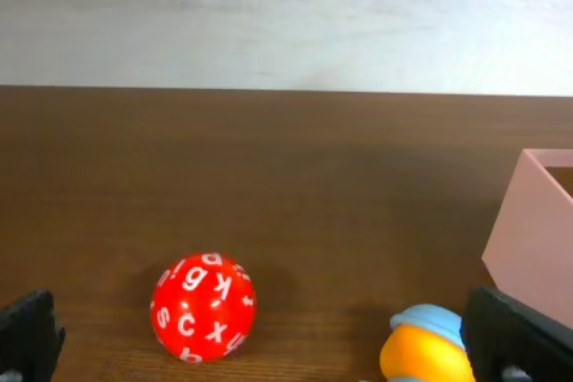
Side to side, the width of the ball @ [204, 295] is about 2 in.
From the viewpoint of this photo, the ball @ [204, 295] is 9 in away.
